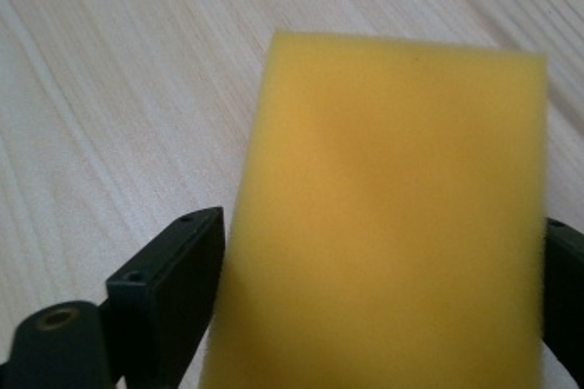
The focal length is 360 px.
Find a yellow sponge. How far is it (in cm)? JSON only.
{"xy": [379, 304], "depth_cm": 7.9}
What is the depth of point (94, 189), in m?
0.119
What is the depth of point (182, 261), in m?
0.070
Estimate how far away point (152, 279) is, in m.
0.062
